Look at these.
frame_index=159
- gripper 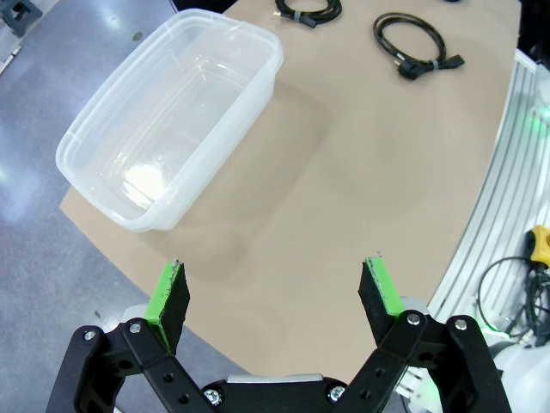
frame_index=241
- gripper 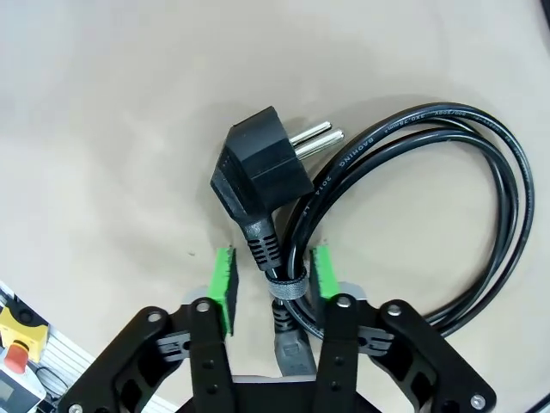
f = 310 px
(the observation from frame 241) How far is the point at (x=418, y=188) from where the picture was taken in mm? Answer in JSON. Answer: {"value_mm": 148}
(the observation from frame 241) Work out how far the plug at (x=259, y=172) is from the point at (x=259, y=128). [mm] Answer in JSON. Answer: {"value_mm": 16}
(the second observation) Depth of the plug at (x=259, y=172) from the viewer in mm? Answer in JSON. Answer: {"value_mm": 112}
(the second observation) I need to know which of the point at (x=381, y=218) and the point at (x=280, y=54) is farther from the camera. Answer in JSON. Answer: {"value": "point at (x=381, y=218)"}
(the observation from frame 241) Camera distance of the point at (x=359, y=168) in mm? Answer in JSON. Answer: {"value_mm": 131}
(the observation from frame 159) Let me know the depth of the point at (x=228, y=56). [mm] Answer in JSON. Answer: {"value_mm": 482}
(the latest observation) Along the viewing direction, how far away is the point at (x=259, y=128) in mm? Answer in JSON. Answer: {"value_mm": 110}
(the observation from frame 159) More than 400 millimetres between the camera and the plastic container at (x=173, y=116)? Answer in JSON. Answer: {"value": true}
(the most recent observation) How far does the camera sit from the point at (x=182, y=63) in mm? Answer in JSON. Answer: {"value_mm": 120}
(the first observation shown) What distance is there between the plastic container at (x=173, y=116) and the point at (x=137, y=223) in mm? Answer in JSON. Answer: {"value_mm": 225}
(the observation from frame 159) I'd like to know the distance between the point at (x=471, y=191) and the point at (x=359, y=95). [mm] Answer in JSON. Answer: {"value_mm": 248}
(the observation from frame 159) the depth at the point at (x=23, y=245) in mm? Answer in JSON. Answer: {"value_mm": 1413}
